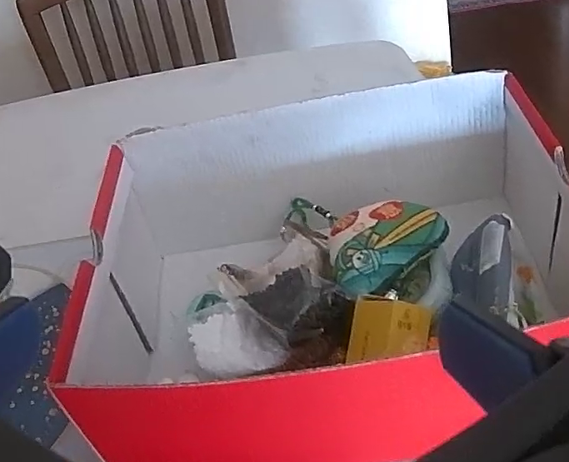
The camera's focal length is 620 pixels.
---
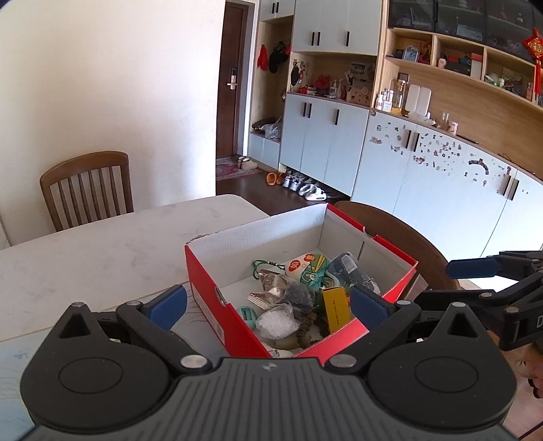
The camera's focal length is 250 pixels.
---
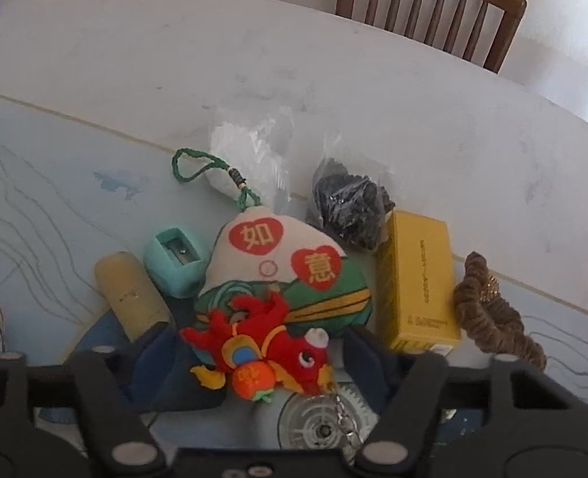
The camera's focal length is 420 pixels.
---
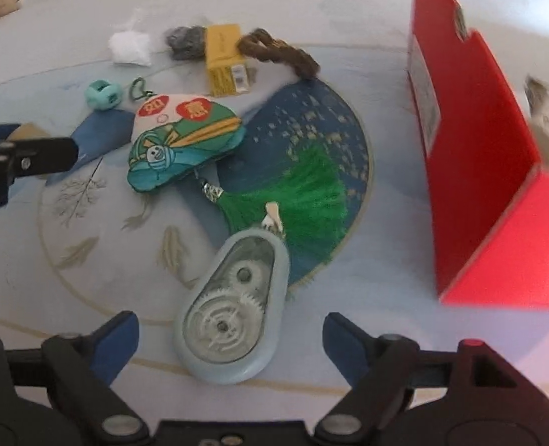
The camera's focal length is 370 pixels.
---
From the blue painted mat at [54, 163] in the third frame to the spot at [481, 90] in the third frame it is 39 centimetres.
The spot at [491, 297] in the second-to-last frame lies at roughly 21 centimetres from the camera.
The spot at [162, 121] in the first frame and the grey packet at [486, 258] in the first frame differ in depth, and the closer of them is the grey packet at [486, 258] in the first frame.
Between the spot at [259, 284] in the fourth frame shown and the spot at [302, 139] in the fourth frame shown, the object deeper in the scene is the spot at [302, 139] in the fourth frame shown.
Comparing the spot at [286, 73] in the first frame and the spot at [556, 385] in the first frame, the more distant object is the spot at [286, 73] in the first frame.
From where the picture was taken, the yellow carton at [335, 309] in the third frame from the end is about 33 centimetres away.
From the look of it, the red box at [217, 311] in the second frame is 29 centimetres from the camera.
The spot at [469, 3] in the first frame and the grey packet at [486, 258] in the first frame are 242 centimetres apart.
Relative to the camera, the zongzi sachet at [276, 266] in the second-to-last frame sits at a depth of 17 centimetres.
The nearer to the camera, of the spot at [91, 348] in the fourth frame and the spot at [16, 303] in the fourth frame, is the spot at [91, 348] in the fourth frame.
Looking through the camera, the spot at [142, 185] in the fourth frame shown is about 22 centimetres away.
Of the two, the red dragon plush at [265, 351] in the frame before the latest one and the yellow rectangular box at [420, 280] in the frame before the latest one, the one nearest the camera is the red dragon plush.
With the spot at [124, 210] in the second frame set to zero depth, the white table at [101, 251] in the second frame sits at -67 centimetres.
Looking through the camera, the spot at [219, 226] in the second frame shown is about 57 centimetres away.
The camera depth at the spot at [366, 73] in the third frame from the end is 194 centimetres.
